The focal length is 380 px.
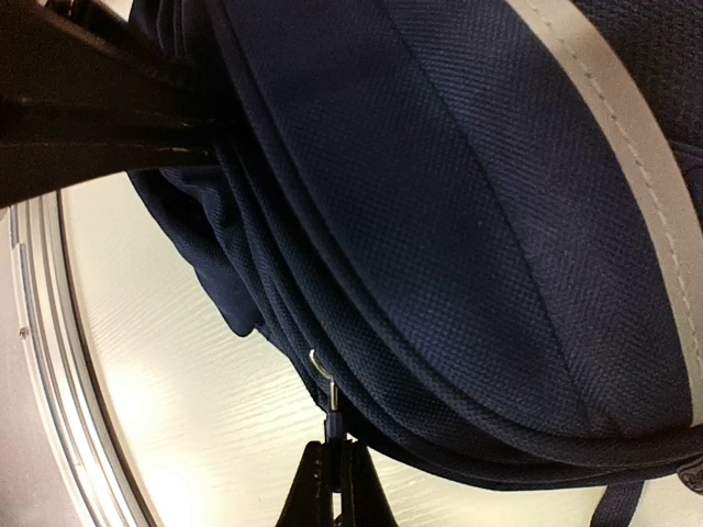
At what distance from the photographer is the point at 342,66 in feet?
0.22

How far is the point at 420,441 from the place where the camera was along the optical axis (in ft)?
0.26

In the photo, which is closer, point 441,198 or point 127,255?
point 441,198

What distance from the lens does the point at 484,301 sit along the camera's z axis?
61 mm

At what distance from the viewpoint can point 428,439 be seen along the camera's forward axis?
76 mm

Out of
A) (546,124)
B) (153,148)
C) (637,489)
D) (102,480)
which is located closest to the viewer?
(546,124)

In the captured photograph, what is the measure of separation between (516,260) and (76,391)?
0.972ft

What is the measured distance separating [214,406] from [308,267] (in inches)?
6.00

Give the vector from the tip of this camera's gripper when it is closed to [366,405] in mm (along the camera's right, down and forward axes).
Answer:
(3, -20, -14)

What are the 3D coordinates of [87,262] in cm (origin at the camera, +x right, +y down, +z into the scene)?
(-19.2, -0.1, 24.0)

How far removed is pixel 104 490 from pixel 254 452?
153 mm

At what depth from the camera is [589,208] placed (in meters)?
0.05

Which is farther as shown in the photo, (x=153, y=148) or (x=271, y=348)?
(x=271, y=348)

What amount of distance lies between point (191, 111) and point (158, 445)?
213 mm

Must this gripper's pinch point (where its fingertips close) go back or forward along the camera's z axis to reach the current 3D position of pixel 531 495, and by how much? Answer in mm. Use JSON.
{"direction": "forward", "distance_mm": 39}

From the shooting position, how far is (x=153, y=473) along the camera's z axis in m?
0.21

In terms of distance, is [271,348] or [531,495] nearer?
[531,495]

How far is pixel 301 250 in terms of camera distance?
0.252 feet

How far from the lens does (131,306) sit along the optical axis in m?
0.22

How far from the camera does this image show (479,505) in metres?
0.14

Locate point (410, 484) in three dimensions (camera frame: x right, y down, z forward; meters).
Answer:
(0.031, 0.101, 0.152)

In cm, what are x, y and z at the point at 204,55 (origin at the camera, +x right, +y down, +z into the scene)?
(-3.3, -5.0, 7.7)

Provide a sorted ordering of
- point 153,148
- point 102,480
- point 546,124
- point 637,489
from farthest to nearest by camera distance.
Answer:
point 102,480, point 637,489, point 153,148, point 546,124

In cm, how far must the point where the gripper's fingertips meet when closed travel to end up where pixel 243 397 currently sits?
10.7

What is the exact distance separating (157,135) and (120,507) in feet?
0.90

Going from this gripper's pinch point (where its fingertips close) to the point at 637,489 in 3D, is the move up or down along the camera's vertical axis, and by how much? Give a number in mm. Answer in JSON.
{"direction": "down", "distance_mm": 45}

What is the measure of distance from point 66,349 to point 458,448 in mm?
283
